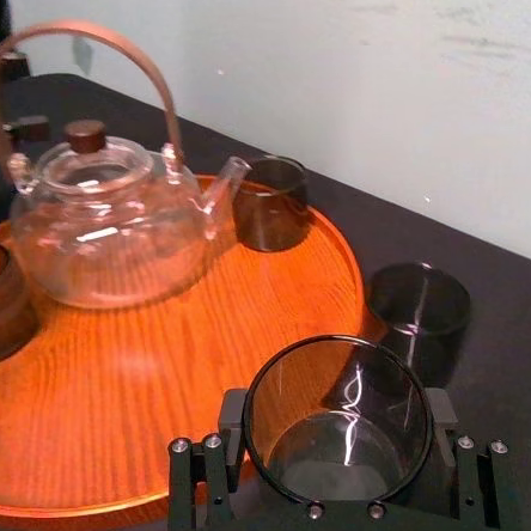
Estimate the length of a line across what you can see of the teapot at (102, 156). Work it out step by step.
Physical size ≈ 15.3 cm
Endpoints: (12, 241), (170, 94)
Size in the image = sqrt((170 - 12)^2 + (241 - 94)^2) = 216 px
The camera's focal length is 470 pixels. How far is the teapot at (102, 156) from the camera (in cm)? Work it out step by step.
Distance = focal length * physical size / size in the image = 470 * 15.3 / 216 = 33.3 cm
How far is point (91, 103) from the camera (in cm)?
71.6
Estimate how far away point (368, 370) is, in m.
0.19
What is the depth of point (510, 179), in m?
0.40
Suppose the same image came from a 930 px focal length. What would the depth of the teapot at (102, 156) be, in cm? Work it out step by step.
Distance = focal length * physical size / size in the image = 930 * 15.3 / 216 = 65.9 cm
